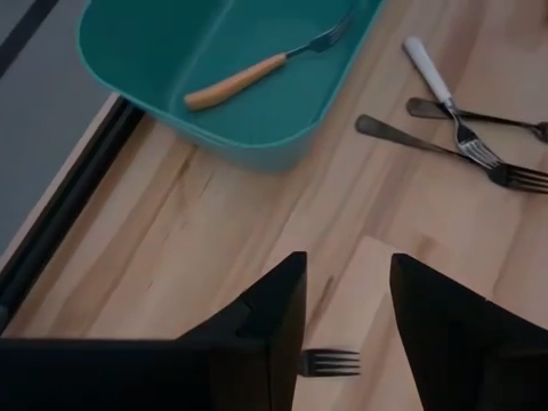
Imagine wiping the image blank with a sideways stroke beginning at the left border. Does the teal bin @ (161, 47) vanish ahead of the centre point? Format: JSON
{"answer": "yes"}
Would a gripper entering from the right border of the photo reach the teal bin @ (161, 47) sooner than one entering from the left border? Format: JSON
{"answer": "no"}
